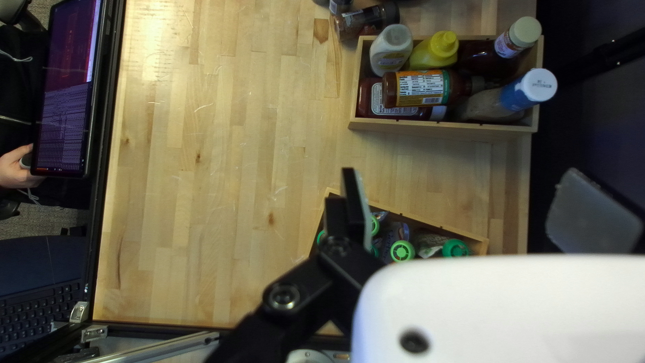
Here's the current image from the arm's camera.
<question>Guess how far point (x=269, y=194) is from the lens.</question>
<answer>25.1 in</answer>
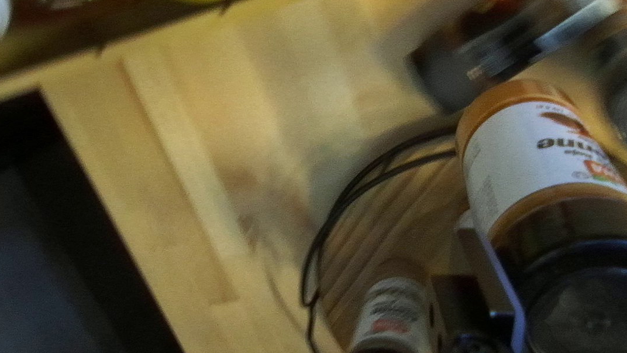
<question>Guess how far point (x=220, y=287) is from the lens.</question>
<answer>18.6 in</answer>
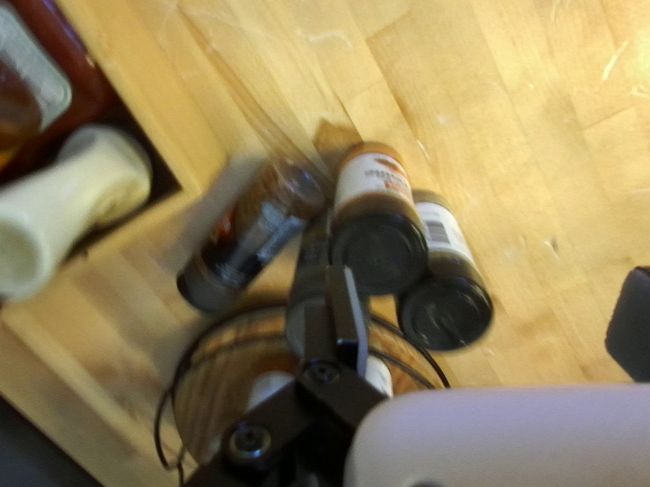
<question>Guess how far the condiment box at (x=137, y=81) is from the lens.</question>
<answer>9.3 in</answer>
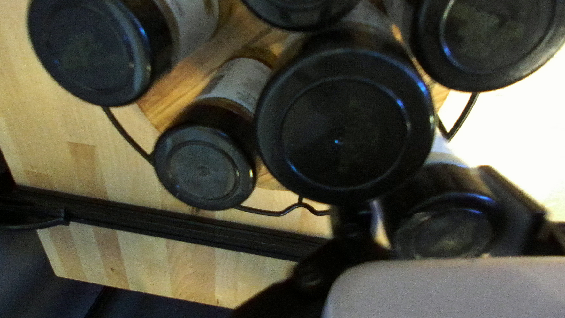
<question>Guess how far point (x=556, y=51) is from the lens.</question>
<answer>3.9 in</answer>
